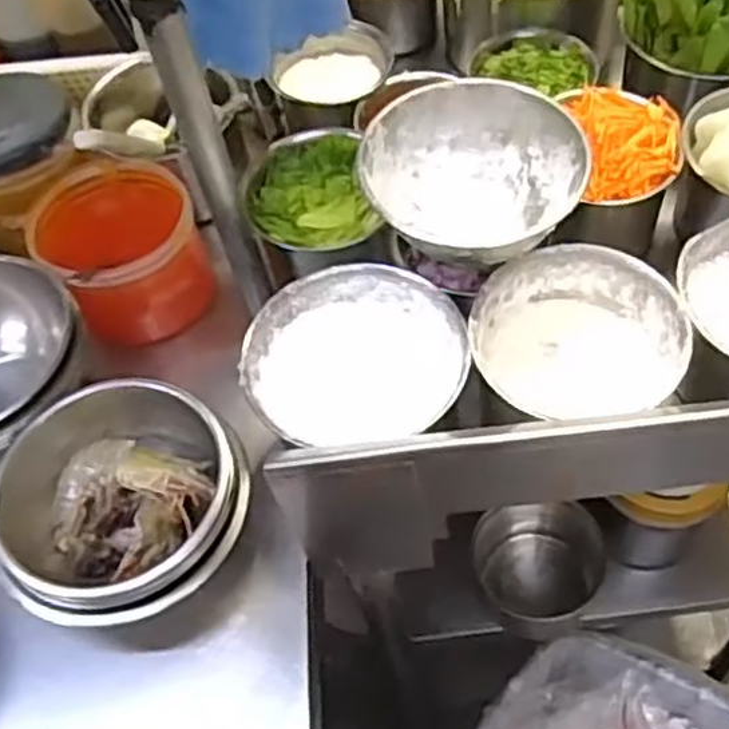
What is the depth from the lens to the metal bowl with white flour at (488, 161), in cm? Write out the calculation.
Edge pixels: (357, 171), (591, 171)
Physical span across the line of sight ≈ 18.4 cm
Span in pixels = 591 − 357 = 234 px
Focal length ≈ 870 px
Distance from the camera = focal length × physical span ÷ span in pixels = 870 × 18.4 ÷ 234 = 68.4 cm
